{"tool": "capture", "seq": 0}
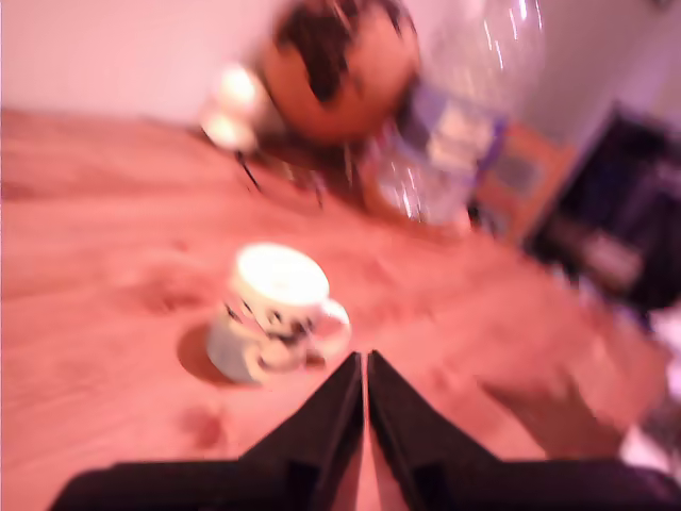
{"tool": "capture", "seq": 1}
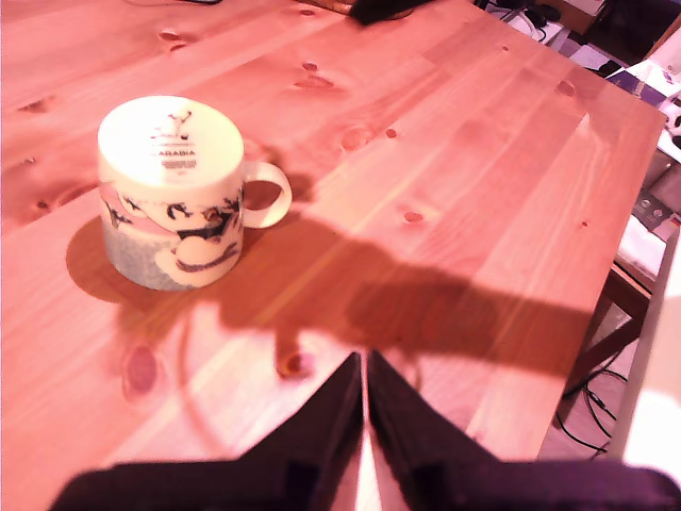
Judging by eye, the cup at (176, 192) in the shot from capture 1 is 238 mm from the camera.
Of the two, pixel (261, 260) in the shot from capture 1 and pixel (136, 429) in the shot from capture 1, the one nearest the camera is pixel (136, 429) in the shot from capture 1.
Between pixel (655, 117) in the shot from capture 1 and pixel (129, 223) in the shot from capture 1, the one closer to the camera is pixel (129, 223) in the shot from capture 1.
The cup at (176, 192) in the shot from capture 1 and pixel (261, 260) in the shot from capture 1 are 93 mm apart.
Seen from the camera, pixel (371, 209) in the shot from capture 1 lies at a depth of 376 mm.
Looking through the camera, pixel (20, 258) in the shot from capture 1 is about 278 mm away.
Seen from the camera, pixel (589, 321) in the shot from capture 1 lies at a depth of 365 mm.
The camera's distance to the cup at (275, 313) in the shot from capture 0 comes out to 349 mm.
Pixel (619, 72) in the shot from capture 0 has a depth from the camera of 1704 mm.
